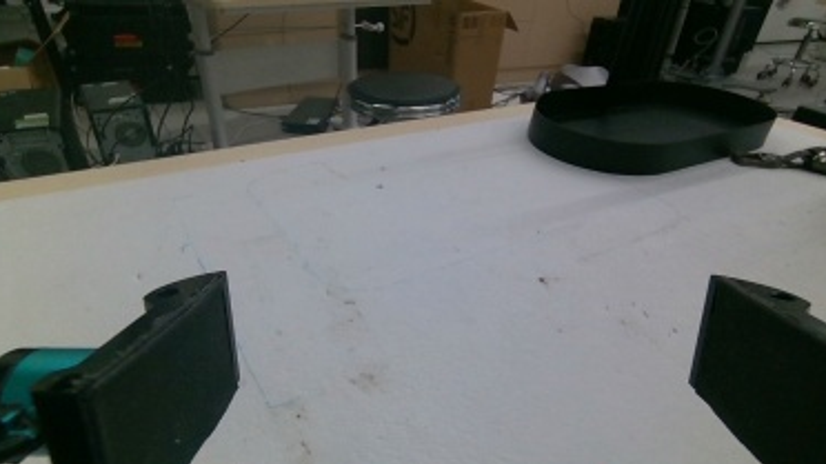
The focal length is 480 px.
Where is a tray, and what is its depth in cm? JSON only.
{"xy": [656, 125], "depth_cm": 55.6}
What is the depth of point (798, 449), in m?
0.069
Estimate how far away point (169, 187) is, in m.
0.377
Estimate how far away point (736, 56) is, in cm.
326.2
